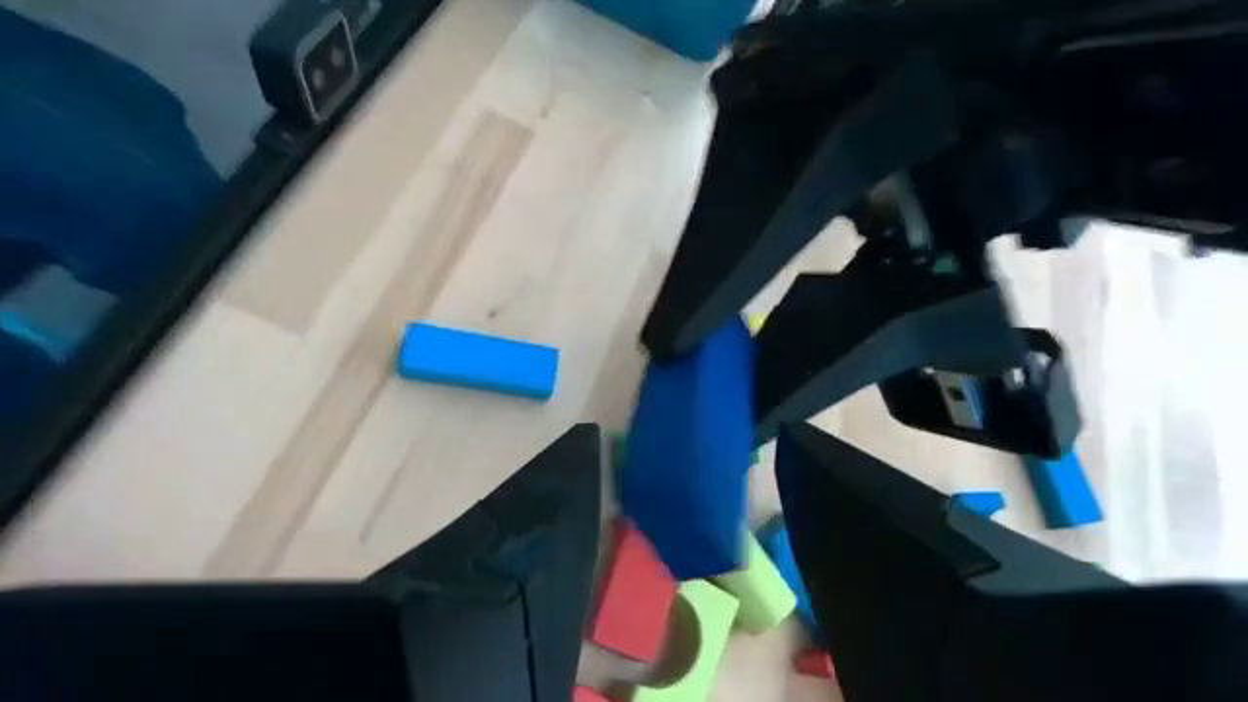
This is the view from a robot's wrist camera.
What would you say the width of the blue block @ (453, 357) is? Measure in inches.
Best guess: 1.0 in.

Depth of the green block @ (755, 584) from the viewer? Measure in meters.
It's 0.289 m away.

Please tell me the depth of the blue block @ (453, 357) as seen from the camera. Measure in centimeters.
The depth is 30.4 cm.

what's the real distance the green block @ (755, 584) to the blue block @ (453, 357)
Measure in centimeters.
The distance is about 17.7 cm.

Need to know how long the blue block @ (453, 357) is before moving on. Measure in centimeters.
It comes to about 7.5 cm.

